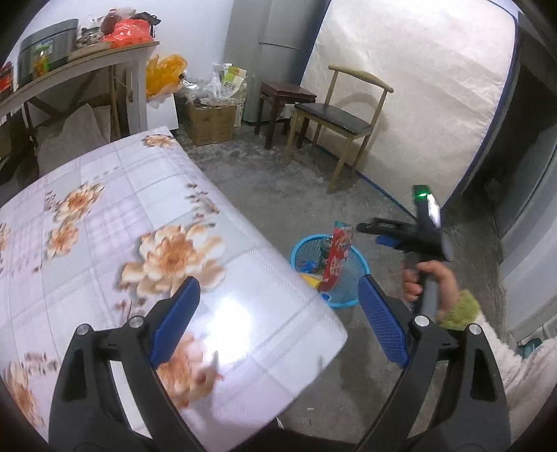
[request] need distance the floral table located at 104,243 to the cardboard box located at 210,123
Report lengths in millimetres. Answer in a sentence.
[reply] The vector from the floral table located at 104,243 to the cardboard box located at 210,123 has a length of 1313 mm.
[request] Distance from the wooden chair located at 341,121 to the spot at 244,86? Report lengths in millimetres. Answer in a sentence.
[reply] Measured point to point, the spot at 244,86 and the wooden chair located at 341,121 are 948 mm apart.
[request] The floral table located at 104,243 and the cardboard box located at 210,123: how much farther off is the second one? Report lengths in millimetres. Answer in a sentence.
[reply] Along the optical axis, the cardboard box located at 210,123 is offset behind the floral table located at 104,243 by 1087 mm.
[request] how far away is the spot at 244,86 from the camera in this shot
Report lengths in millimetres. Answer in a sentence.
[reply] The spot at 244,86 has a depth from the camera of 1471 mm.
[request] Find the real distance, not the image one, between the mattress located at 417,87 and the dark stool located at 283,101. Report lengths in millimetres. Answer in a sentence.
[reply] Going straight from the mattress located at 417,87 to the dark stool located at 283,101 covers 901 mm.
